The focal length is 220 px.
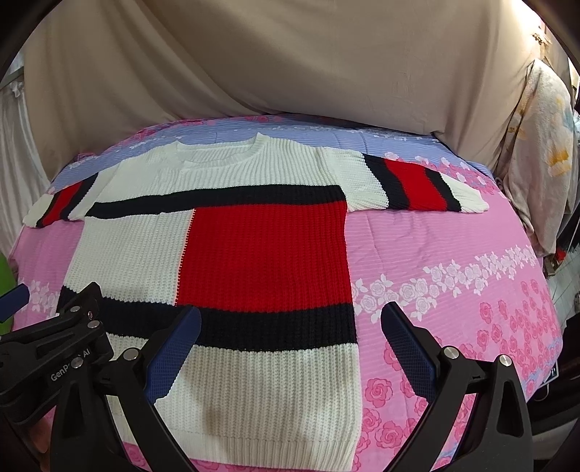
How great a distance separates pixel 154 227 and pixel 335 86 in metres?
0.48

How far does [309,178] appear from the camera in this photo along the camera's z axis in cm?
38.5

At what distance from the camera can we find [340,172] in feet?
1.31

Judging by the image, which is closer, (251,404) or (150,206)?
(251,404)

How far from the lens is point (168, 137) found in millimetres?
481

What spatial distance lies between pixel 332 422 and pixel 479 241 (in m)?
0.43

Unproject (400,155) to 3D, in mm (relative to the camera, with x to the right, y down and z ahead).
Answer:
(271, -219, 484)

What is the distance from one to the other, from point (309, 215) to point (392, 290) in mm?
160

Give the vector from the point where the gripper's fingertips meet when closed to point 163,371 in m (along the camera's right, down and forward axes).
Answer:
(-0.052, 0.014, -0.062)

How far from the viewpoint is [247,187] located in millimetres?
361

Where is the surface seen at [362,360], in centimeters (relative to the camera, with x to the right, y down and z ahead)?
(8.0, 13.2, 22.0)

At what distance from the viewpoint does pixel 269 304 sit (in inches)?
9.77

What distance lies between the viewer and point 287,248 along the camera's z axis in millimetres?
294

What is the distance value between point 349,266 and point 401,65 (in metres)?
0.49

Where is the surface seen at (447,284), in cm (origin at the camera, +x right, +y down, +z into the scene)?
(24.0, 6.3, 28.2)

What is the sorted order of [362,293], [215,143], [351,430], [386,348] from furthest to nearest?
[215,143], [362,293], [386,348], [351,430]

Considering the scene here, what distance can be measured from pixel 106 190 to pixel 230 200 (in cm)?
29.1

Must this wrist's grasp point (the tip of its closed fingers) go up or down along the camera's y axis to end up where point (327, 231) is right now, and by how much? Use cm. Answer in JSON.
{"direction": "up", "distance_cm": 5.4}

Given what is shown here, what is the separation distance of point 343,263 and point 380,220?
0.405ft

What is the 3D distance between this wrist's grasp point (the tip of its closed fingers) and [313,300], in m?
0.13

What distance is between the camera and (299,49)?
1.137 feet

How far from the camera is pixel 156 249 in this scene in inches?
10.89

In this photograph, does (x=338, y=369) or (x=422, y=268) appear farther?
(x=422, y=268)

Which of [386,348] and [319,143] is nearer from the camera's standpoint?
[386,348]

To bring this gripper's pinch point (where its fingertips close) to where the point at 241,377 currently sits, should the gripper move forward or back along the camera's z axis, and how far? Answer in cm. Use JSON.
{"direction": "forward", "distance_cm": 6.7}

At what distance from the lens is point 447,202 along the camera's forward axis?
15.16 inches

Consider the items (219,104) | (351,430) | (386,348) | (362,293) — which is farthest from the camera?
(219,104)
